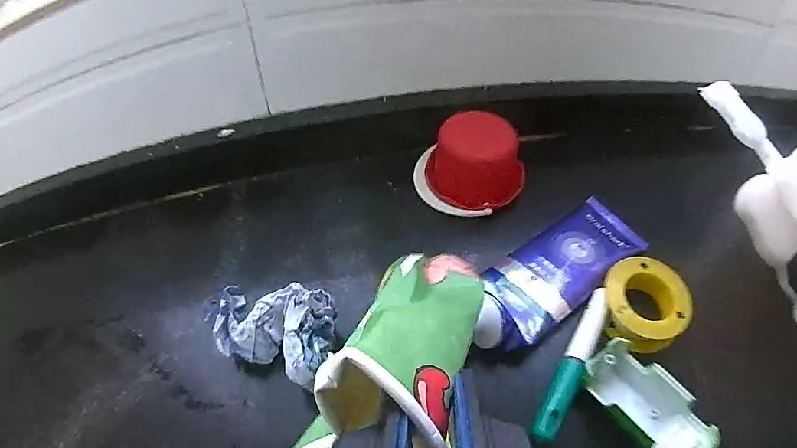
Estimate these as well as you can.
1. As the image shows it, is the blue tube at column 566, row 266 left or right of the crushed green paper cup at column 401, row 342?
Right.
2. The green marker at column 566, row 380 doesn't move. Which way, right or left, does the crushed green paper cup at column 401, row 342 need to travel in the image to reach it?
Right.
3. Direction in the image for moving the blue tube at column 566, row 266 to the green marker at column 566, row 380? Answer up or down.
Down.
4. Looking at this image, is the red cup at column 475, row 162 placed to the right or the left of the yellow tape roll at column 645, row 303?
Left.
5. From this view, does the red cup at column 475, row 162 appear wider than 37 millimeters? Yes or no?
Yes.
